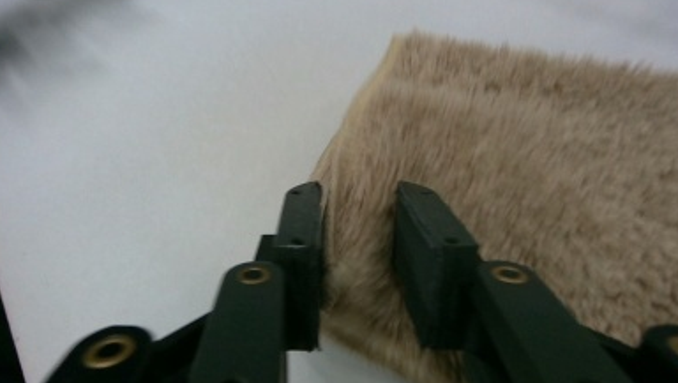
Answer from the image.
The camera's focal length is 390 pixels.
Where in the image can you see the cloth? It may not be in the frame, in which case answer 'null'. Answer: [551, 170]
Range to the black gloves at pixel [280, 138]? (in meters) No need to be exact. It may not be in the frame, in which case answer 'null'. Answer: null
